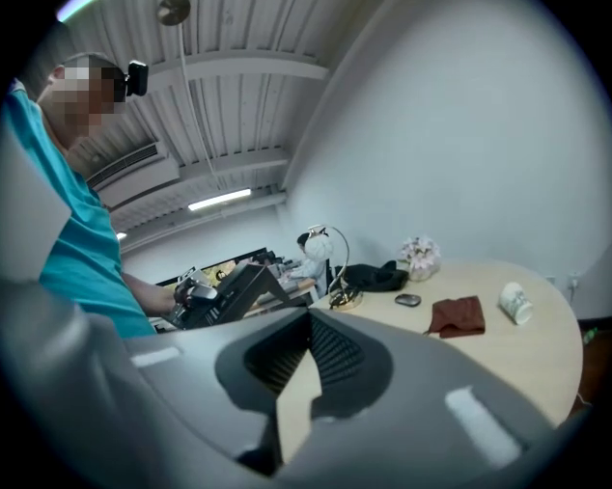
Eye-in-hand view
How far off is pixel (357, 343) from the telephone near (234, 287)? [m] Leave out the unit.
=> 0.26
Tell me the distance from the viewpoint to the telephone near (234, 287). [m] Leave out the unit.
=> 0.27
Please estimate how far pixel (213, 257) lies from pixel (298, 187). [m] Leave out the unit.
=> 2.85
Is pixel (298, 187) more remote from the camera than pixel (357, 343)? Reply YES or NO.
=> YES.
Depth of pixel (301, 272) from the viewer? [m] Leave out the unit.
=> 1.49
